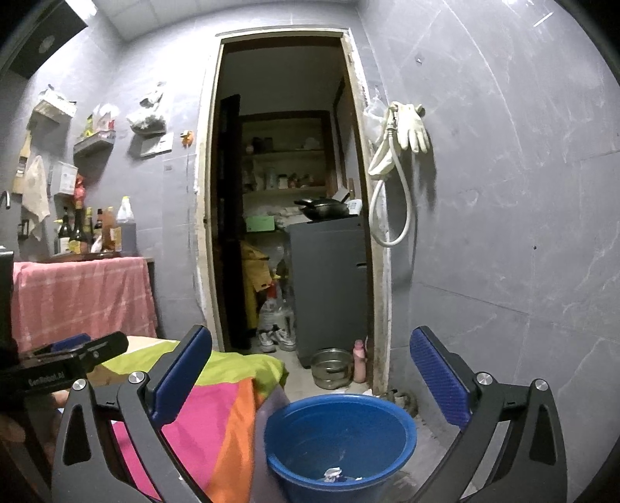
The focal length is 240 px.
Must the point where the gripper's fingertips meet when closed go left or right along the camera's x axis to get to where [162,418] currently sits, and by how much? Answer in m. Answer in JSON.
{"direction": "left", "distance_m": 0.051}

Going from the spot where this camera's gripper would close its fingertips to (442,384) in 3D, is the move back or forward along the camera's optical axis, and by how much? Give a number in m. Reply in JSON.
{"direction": "back", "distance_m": 0.055}

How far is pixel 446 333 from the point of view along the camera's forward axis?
2.128ft

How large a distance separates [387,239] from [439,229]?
0.250 meters

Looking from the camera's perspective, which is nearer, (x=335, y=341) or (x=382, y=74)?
(x=382, y=74)

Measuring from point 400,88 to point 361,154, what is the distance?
1.169 feet

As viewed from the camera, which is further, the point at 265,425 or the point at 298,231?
the point at 298,231

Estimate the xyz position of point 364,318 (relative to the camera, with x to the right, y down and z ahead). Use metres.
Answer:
(0.326, 0.346, 1.302)

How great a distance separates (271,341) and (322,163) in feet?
5.359

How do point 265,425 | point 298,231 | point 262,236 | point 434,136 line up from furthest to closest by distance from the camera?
1. point 262,236
2. point 298,231
3. point 434,136
4. point 265,425

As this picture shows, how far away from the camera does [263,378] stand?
36.6 centimetres

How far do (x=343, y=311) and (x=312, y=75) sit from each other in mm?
1787

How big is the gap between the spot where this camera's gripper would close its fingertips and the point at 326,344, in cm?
125.2

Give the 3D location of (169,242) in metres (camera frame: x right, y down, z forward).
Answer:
(-0.558, -0.061, 0.850)

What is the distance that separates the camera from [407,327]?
92.9 cm

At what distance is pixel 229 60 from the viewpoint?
1.145 metres

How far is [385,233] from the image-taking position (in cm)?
90.9

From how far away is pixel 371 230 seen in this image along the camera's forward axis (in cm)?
79.4

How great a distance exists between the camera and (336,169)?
2.052 metres

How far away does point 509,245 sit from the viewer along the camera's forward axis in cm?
38.9

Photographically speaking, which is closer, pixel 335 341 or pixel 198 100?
pixel 198 100

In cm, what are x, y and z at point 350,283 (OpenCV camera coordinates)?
(23.6, 13.8, 129.4)

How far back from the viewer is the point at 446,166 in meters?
0.595

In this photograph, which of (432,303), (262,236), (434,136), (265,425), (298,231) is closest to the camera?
(265,425)

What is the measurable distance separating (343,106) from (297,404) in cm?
205.5

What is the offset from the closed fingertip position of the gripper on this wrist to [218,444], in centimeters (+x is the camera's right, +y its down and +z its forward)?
(-11.1, 19.4, 8.1)

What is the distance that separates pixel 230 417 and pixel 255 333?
1.600 meters
